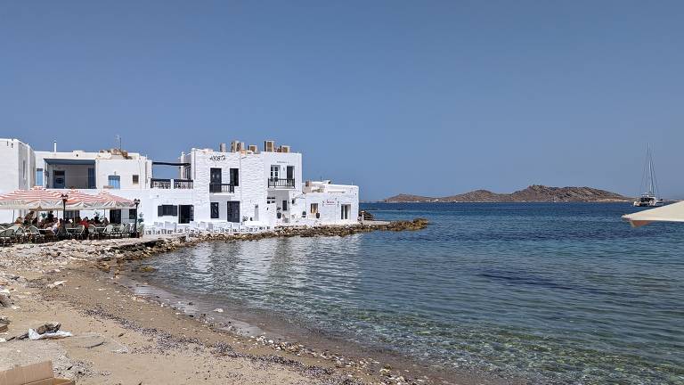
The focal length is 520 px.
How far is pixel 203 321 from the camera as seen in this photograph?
13469mm

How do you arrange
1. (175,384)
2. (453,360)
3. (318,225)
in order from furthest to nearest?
(318,225) > (453,360) > (175,384)

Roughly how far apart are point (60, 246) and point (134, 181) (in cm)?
1484

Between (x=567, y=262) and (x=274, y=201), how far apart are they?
28.9m

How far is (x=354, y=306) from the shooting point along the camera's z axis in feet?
51.8

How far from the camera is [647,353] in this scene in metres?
11.4

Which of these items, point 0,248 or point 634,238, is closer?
point 0,248

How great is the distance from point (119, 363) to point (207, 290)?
9.98 meters

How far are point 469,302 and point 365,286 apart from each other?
4373mm

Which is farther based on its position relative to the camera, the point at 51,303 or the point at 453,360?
the point at 51,303

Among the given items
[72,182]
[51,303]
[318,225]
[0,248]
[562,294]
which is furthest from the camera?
[318,225]

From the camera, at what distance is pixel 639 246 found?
128 feet

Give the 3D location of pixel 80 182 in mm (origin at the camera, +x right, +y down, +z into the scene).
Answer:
(-20524, -804, 40656)

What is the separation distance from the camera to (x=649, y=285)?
20562 mm

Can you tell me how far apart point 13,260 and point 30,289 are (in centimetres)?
655

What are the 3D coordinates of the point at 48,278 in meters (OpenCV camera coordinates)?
(-10.34, 3.03, 18.25)

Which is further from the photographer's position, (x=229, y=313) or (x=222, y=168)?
(x=222, y=168)

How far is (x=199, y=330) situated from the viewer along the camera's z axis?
40.4ft

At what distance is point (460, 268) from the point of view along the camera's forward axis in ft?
84.4

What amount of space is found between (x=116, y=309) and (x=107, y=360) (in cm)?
558

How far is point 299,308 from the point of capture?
1546 centimetres

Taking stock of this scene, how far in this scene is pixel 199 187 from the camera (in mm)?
42156

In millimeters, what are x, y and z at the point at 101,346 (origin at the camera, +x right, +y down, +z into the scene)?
(-4427, 2823, 9516)
